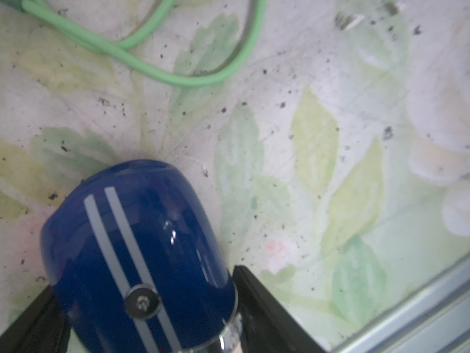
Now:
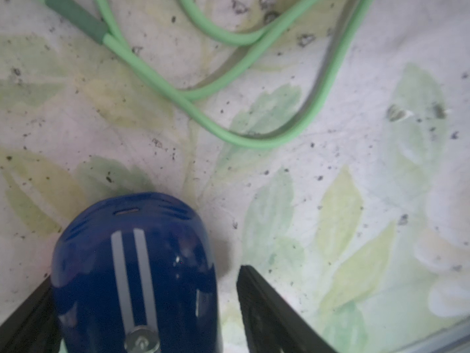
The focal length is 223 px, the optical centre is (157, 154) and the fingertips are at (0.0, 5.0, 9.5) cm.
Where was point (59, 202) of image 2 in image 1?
[20, 182]
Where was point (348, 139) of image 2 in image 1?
[302, 58]
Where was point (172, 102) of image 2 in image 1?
[109, 56]
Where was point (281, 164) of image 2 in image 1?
[237, 98]
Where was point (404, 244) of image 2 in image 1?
[397, 160]
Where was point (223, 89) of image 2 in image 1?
[157, 32]
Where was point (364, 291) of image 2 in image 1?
[367, 222]
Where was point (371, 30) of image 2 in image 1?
out of view
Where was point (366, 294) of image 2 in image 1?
[370, 224]
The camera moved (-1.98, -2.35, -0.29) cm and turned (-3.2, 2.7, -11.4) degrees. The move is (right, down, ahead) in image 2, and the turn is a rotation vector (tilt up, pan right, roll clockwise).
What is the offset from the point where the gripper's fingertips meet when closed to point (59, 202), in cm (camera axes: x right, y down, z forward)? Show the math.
In image 1: (20, 182)
Lens distortion: small
Corrected for the turn = (20, 182) rotated by (3.2, -2.7, 11.4) degrees = (4, 141)
Shift in y = 141 - 202 = -61 px
Pixels from centre = 141 - 154 = -13 px
Depth = (focal length * move down - pixels from centre * move ahead) / shift = (223 * (-2.35) - (-13) * (-0.29)) / (-61) = (-524.05 - 3.77) / (-61) = -527.82 / (-61) = 8.7 cm
Right of the camera: about -3.8 cm
Down from the camera: about 1.7 cm
Offset = (right, down, depth) - fingertips = (-3.8, 1.7, 8.7) - (0.0, 5.0, 9.5) = (-3.8, -3.3, -0.8) cm
If I closed now, would that point be between the fingertips? no
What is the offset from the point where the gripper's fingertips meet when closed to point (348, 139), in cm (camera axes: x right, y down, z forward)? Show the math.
In image 1: (302, 58)
Lens distortion: small
Corrected for the turn = (302, 58) rotated by (3.2, -2.7, 11.4) degrees = (307, 76)
Shift in y = 76 - 139 = -63 px
Pixels from centre = 76 - 154 = -78 px
Depth = (focal length * move down - pixels from centre * move ahead) / shift = (223 * (-2.35) - (-78) * (-0.29)) / (-63) = (-524.05 - 22.62) / (-63) = -546.67 / (-63) = 8.7 cm
Right of the camera = (x - centre x) * depth / focal length = (348 - 157) * 8.7 / 223 = 7.5 cm
Down from the camera = (y - centre y) * depth / focal length = (139 - 154) * 8.7 / 223 = -0.6 cm
Offset = (right, down, depth) - fingertips = (7.5, -0.6, 8.7) - (0.0, 5.0, 9.5) = (7.5, -5.6, -0.8) cm
If I closed now, would that point be between the fingertips? no
